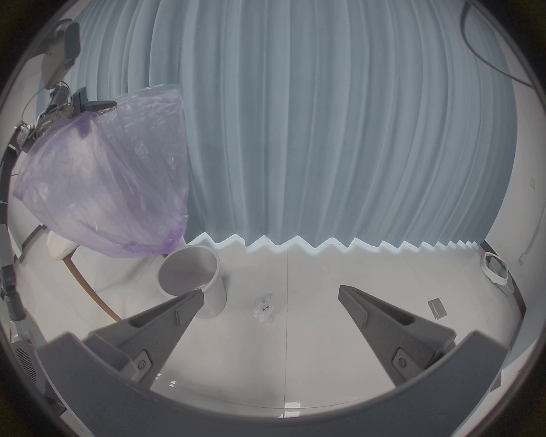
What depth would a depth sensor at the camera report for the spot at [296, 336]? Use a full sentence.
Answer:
Along the camera's viewing axis, the spot at [296, 336] is 44.7 cm out.
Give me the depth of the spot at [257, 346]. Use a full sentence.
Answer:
The estimated depth of the spot at [257, 346] from the camera is 41.7 cm.
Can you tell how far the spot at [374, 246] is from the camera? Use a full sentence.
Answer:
In this image, the depth of the spot at [374, 246] is roughly 77.7 cm.
